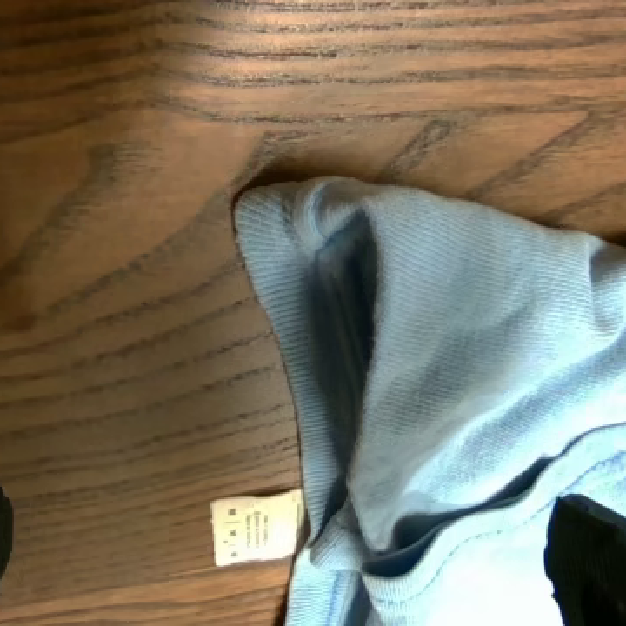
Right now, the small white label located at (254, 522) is 6 cm from the gripper tips.
